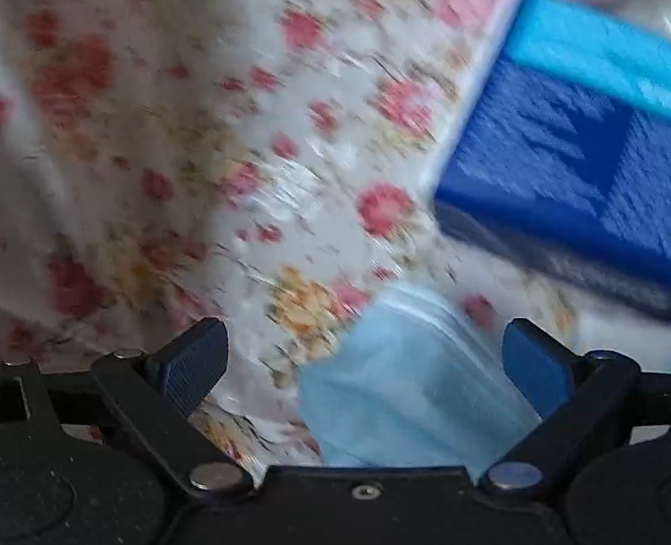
From where this photo was taken, how far away is the light blue face mask at x=404, y=391 in centimetres? Answer in JSON.
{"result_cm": 14}
From where this photo was taken, how far away is the blue tissue box at x=657, y=166 in centimetres? Answer in JSON.
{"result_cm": 13}
From where this photo was taken, how far away is the spot at pixel x=577, y=197 in centimetres? Answer in JSON.
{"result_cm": 14}
From where this photo was taken, how far away is the spot at pixel x=321, y=179 in centimetres? Answer in JSON.
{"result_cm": 23}
